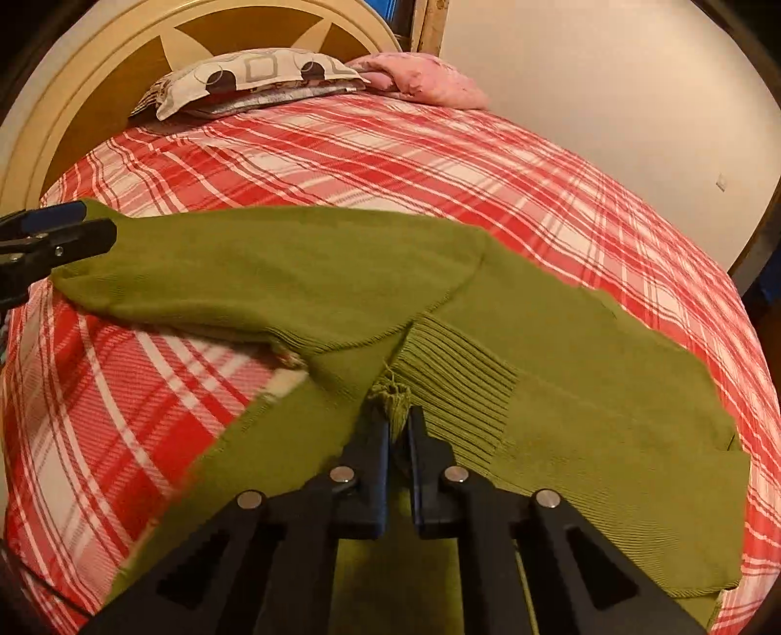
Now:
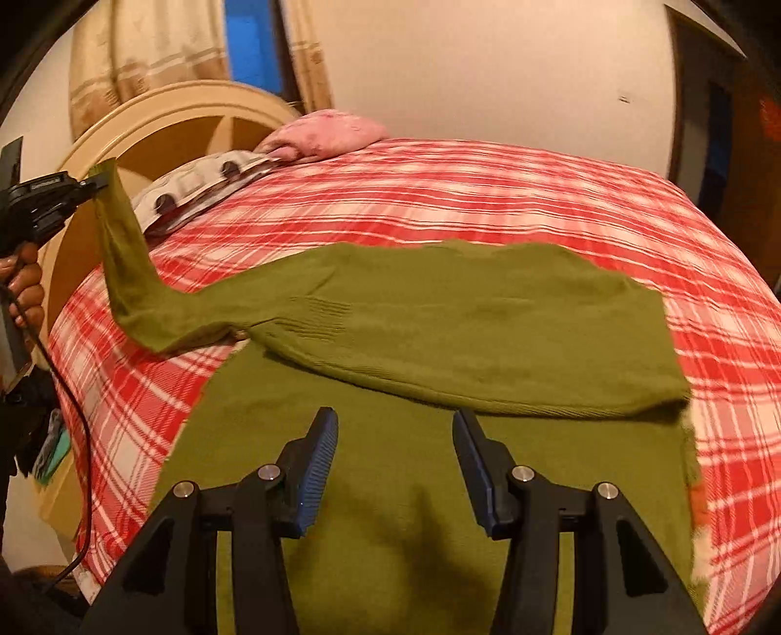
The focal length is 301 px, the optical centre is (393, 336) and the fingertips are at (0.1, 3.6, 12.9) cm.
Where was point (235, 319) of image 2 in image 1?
[281, 315]
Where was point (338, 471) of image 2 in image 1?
out of view
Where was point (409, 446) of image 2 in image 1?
out of view
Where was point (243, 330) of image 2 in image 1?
[299, 355]
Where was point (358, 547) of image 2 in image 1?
out of view
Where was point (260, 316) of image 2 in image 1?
[330, 323]
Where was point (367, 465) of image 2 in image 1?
out of view
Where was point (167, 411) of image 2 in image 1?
[119, 459]
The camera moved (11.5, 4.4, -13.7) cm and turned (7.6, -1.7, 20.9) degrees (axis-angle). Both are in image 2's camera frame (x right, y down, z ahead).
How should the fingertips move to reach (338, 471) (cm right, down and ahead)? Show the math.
In image 1: out of view, so can't triangulate
Depth: about 16.9 cm
Right of the camera: about -3.4 cm
Down from the camera: about 8.3 cm
From the fingertips = (right, down, depth) - fingertips = (-3.4, 8.3, 16.9) - (0.1, 3.6, 12.9) = (-3.5, 4.7, 4.0) cm
Between the fingers? no
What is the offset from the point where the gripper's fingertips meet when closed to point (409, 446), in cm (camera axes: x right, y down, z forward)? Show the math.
In image 1: out of view, so can't triangulate
Depth: about 17.9 cm
Right of the camera: about 1.0 cm
Down from the camera: about 6.9 cm
From the fingertips = (right, down, depth) - fingertips = (1.0, 6.9, 17.9) - (0.1, 3.6, 12.9) = (0.9, 3.3, 5.0) cm
Between the fingers? no
